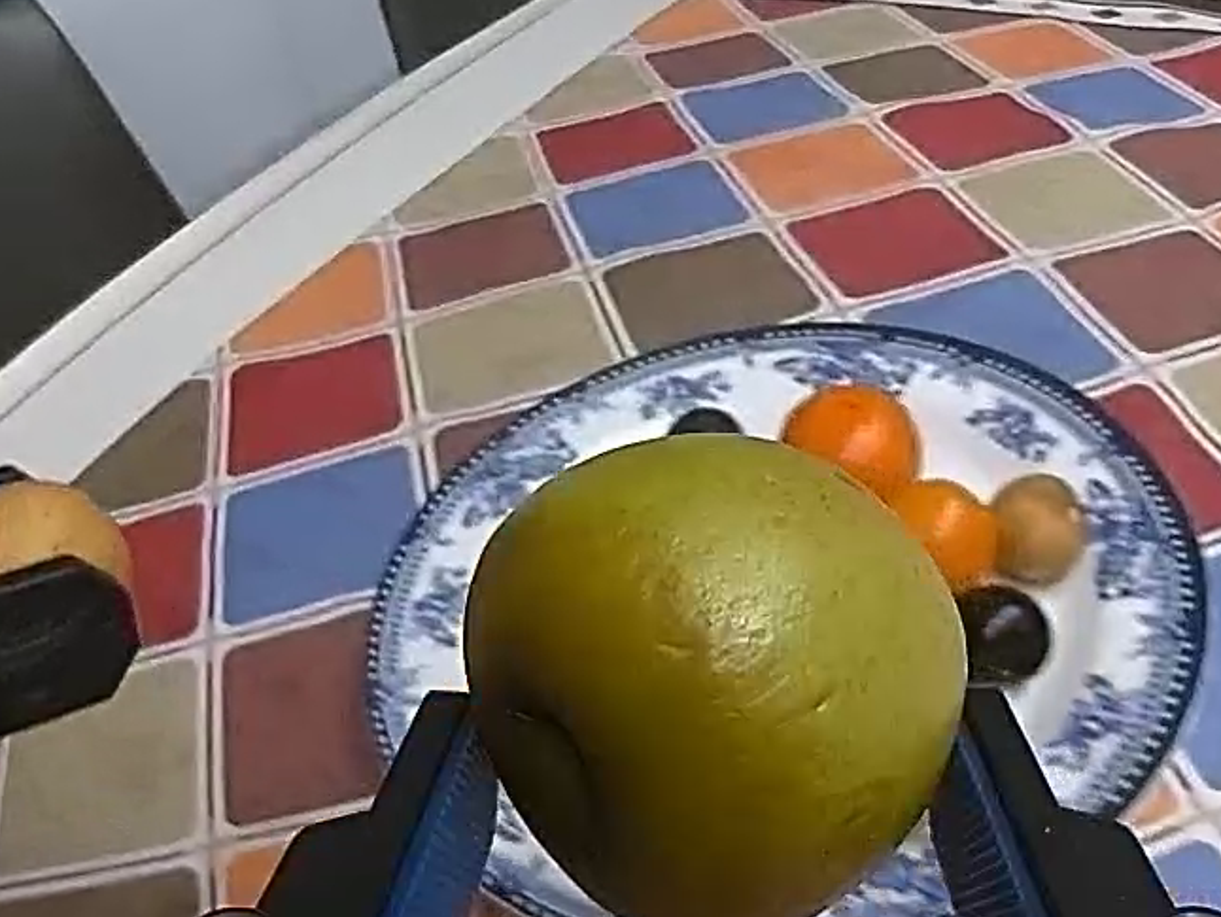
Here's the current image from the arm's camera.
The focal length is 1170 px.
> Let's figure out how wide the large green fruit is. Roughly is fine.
4 centimeters
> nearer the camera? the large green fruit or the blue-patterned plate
The large green fruit
